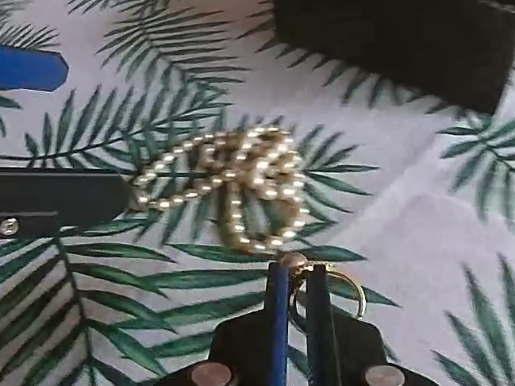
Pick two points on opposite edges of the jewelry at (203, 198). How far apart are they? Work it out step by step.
Actual size ≈ 6.6 cm
Endpoints: (140, 208), (306, 182)
Apparent size = sqrt((306 - 140)^2 + (208 - 182)^2) = 168 px
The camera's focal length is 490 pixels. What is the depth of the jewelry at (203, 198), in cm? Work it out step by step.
Distance from the camera = focal length * actual size / apparent size = 490 * 6.6 / 168 = 19.2 cm
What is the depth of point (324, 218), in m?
0.183
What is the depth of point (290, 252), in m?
0.173
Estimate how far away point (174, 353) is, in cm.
14.6
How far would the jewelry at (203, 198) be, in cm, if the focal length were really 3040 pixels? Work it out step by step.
Distance from the camera = focal length * actual size / apparent size = 3040 * 6.6 / 168 = 119.4 cm
